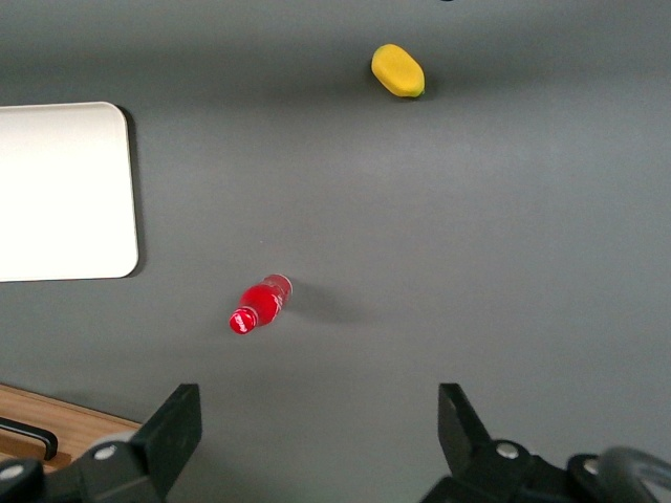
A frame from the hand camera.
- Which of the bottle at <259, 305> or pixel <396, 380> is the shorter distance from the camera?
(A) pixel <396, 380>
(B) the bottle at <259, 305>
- B
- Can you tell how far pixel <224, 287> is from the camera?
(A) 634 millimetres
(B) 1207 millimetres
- A
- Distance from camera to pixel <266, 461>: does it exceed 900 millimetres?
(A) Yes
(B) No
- B
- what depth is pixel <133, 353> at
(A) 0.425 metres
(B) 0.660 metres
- B
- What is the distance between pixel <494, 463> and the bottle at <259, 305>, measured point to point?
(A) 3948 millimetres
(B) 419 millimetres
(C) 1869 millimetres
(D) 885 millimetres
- B
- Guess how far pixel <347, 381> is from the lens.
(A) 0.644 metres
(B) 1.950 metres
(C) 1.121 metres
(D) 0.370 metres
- A
